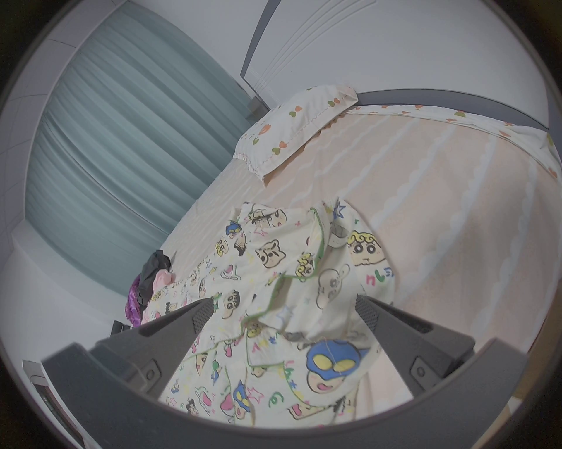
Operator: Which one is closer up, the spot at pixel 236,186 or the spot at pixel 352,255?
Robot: The spot at pixel 352,255 sits closer.
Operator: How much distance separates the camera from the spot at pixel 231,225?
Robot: 13.5 inches or so.
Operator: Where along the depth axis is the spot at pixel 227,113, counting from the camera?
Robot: I'd estimate 46.7 inches.
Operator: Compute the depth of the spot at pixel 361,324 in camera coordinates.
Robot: I'd say 4.1 inches.
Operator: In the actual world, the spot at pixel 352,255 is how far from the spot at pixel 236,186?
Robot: Roughly 21.2 inches in a straight line.
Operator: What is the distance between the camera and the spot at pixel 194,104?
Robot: Maybe 40.1 inches.
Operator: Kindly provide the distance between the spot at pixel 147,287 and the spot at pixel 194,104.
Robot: About 57.9 inches.
